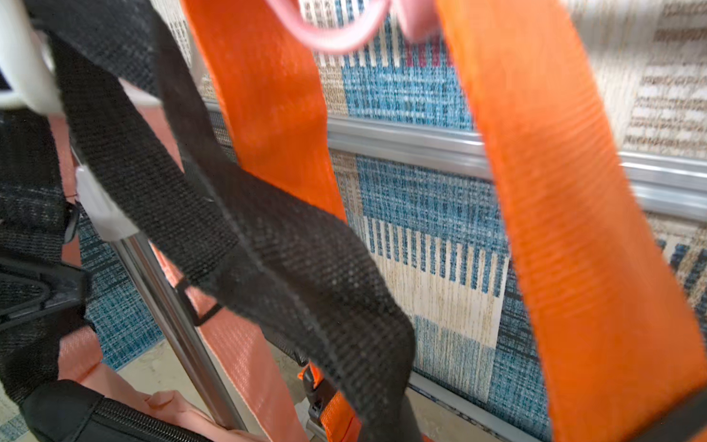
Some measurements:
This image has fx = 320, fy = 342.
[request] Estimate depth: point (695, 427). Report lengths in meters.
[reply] about 0.054 metres
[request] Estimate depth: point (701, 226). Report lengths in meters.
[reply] about 0.229 metres
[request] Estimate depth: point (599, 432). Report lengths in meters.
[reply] about 0.054 metres
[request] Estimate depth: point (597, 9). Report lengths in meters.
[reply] about 0.217 metres
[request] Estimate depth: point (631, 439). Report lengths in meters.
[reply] about 0.054 metres
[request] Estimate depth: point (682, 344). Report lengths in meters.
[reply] about 0.055 metres
